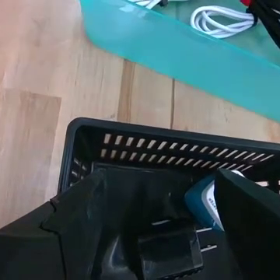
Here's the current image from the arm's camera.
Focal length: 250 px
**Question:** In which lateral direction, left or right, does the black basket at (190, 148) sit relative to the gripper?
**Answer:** right

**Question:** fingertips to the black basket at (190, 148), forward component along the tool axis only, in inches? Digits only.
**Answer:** 2.0

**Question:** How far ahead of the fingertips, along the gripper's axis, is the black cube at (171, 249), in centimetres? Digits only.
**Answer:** 2.2

